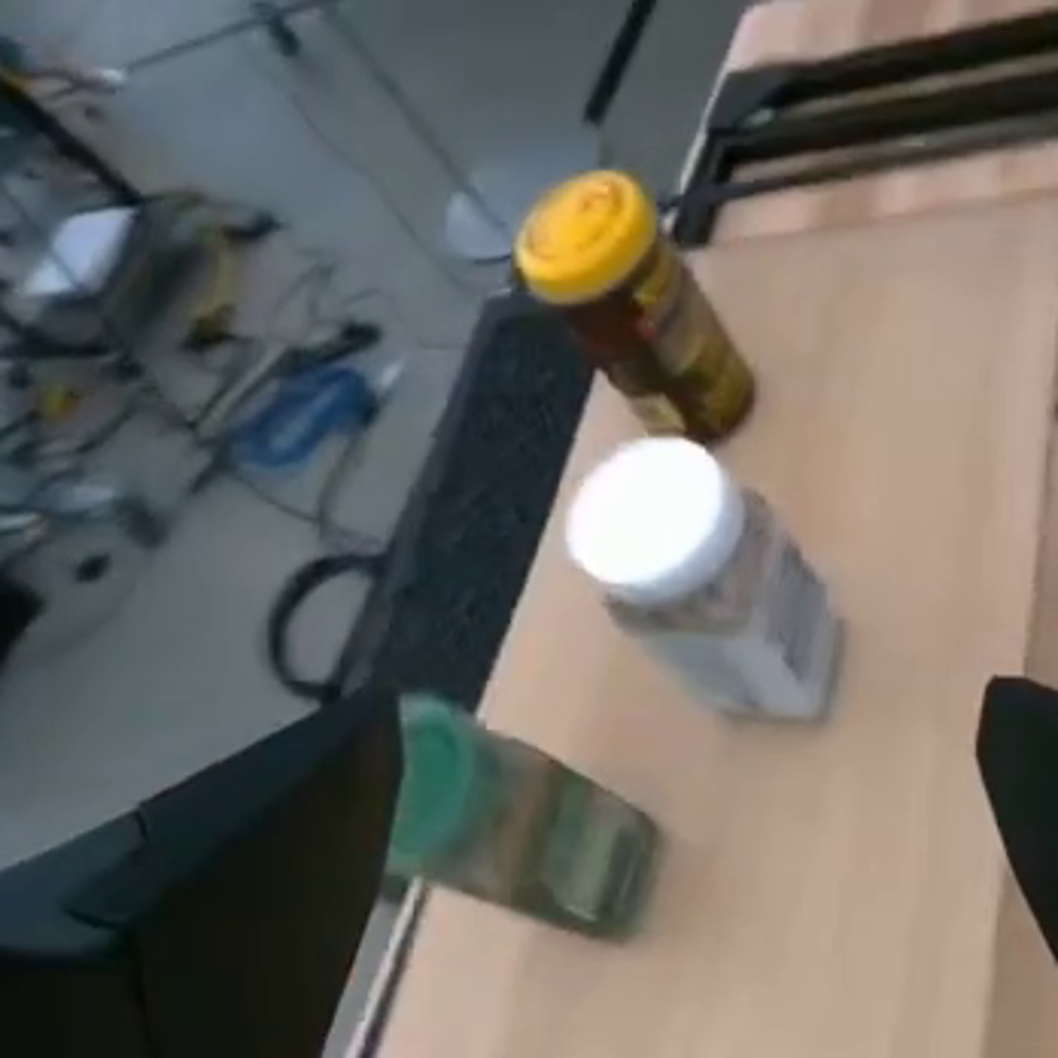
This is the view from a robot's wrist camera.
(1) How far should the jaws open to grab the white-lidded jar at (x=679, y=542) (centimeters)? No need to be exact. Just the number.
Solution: 5
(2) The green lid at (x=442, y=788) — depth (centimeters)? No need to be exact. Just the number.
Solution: 25
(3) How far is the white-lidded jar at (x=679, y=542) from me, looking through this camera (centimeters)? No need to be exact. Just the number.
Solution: 25
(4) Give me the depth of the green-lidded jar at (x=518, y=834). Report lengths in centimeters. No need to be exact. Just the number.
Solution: 25
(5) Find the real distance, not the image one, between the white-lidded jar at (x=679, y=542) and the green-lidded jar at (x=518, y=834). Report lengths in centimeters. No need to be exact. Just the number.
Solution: 9
